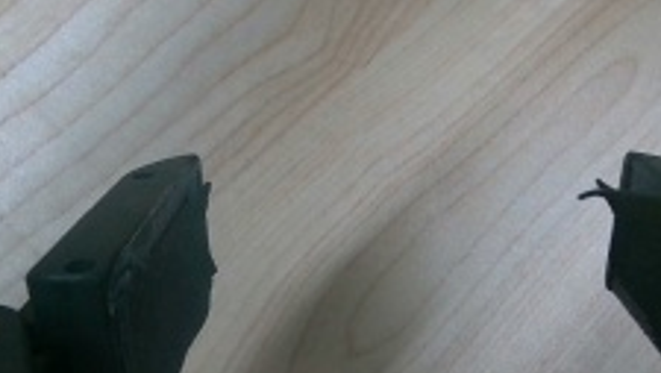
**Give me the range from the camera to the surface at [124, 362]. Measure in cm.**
The depth is 7.3 centimetres.

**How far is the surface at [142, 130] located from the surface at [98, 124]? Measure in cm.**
1.0 centimetres or so.

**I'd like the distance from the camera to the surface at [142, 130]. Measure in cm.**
I'd say 15.2 centimetres.

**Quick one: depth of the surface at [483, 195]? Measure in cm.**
Its depth is about 15.4 centimetres.

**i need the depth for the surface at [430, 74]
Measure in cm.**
Looks like 16.0 centimetres.

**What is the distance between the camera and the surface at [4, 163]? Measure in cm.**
14.8 centimetres, roughly.

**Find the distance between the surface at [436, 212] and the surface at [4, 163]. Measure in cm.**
About 10.0 centimetres apart.

